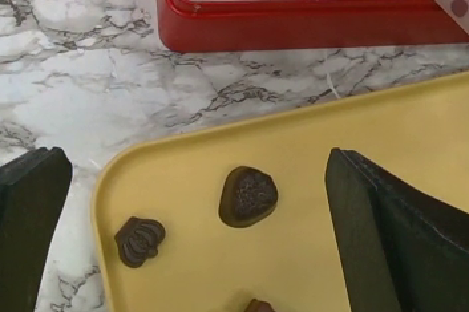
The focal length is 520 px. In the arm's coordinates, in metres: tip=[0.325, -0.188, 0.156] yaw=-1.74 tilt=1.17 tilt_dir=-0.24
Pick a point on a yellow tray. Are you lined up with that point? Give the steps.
Yellow tray: at (432, 130)
Spot straight below the gripper: (161, 203)
Offset right in the image ~ 0.162 m
Offset up in the image ~ 0.045 m
Image right, in the arm's axes = (cos(yaw), sin(yaw)) = (cos(-1.74), sin(-1.74)) = (-0.168, -0.986)
Image up, in the arm's axes = (-sin(yaw), cos(yaw)) = (0.986, -0.168)
Move = offset right * image right + offset up * image up = 0.162 * (-0.168, -0.986) + 0.045 * (0.986, -0.168) = (0.017, -0.167) m
Goal = tip + move = (0.325, -0.188) + (0.017, -0.167) = (0.342, -0.355) m
Length of the move = sqrt(0.017**2 + (-0.167)**2) = 0.168 m
Lined up (within 0.02 m)? 0.168 >= 0.02, so no
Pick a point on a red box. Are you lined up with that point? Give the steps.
Red box: at (193, 27)
Spot straight below the gripper: (161, 203)
Offset right in the image ~ 0.011 m
Offset up in the image ~ 0.084 m
Image right, in the arm's axes = (cos(yaw), sin(yaw)) = (cos(-1.74), sin(-1.74)) = (-0.168, -0.986)
Image up, in the arm's axes = (-sin(yaw), cos(yaw)) = (0.986, -0.168)
Move = offset right * image right + offset up * image up = 0.011 * (-0.168, -0.986) + 0.084 * (0.986, -0.168) = (0.081, -0.025) m
Goal = tip + move = (0.325, -0.188) + (0.081, -0.025) = (0.406, -0.213) m
Length of the move = sqrt(0.081**2 + (-0.025)**2) = 0.085 m
Lined up (within 0.02 m)? 0.085 >= 0.02, so no
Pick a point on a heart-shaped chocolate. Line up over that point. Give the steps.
Heart-shaped chocolate: at (249, 193)
Spot straight below the gripper: (161, 203)
Offset right in the image ~ 0.044 m
Offset up in the image ~ 0.004 m
Image right, in the arm's axes = (cos(yaw), sin(yaw)) = (cos(-1.74), sin(-1.74)) = (-0.168, -0.986)
Image up, in the arm's axes = (-sin(yaw), cos(yaw)) = (0.986, -0.168)
Move = offset right * image right + offset up * image up = 0.044 * (-0.168, -0.986) + 0.004 * (0.986, -0.168) = (-0.003, -0.044) m
Goal = tip + move = (0.325, -0.188) + (-0.003, -0.044) = (0.322, -0.232) m
Length of the move = sqrt((-0.003)**2 + (-0.044)**2) = 0.044 m
Lined up already (within 0.02 m)? 0.044 >= 0.02, so no
